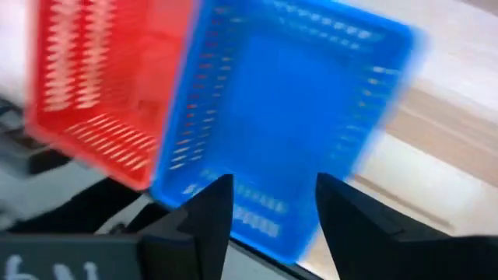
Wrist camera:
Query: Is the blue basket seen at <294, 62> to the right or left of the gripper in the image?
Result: right
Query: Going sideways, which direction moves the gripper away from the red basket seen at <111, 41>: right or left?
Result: right
